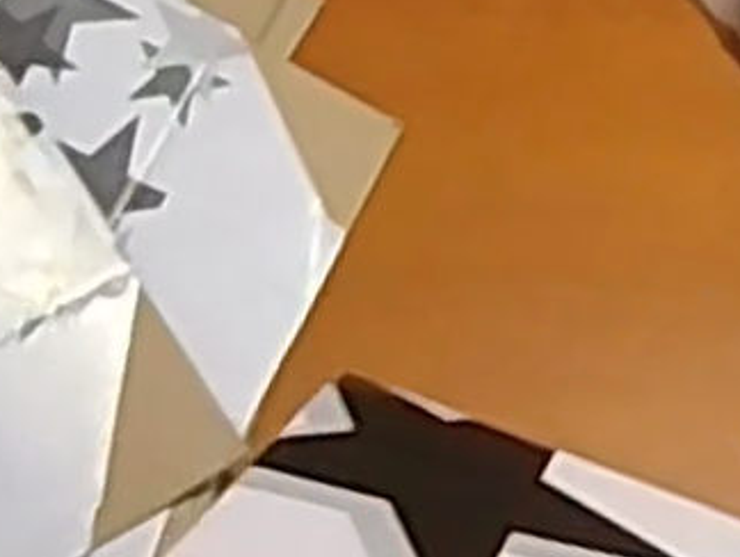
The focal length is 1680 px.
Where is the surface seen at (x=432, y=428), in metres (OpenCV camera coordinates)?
(0.020, 0.048, 0.542)

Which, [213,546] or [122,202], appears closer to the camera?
[213,546]

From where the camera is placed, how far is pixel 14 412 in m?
0.634

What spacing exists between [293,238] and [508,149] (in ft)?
0.330

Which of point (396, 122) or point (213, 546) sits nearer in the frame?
point (213, 546)

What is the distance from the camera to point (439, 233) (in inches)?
27.80

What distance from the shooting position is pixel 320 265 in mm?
698

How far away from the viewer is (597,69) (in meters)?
0.724

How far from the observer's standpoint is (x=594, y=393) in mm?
661

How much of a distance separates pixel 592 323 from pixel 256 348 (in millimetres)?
136

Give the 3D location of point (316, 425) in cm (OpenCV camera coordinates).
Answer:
(-1.6, 4.5, 52.1)

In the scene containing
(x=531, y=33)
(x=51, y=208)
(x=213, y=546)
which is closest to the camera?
(x=213, y=546)

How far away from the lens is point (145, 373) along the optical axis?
64.6cm

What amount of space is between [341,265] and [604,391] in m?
0.122

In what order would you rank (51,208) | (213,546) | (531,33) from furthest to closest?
(531,33) → (51,208) → (213,546)

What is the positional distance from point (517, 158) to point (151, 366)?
18.3cm

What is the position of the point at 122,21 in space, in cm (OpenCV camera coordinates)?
(-10.5, -10.9, 71.6)

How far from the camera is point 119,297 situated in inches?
25.72

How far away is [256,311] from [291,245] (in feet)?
0.114

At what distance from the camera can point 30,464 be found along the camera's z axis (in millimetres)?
630

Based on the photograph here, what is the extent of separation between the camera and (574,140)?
71.5 centimetres

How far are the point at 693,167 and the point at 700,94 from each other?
0.036 meters
